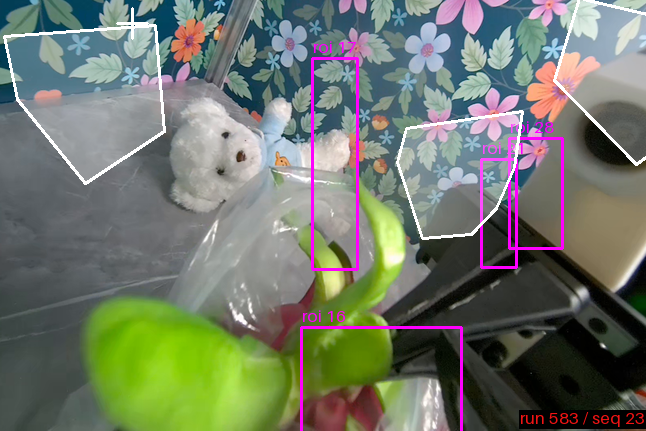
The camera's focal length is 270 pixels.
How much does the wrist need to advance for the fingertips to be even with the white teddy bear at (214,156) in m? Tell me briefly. Estimated 0.276 meters.
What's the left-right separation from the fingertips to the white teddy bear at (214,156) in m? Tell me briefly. Something like 0.163 meters to the left.
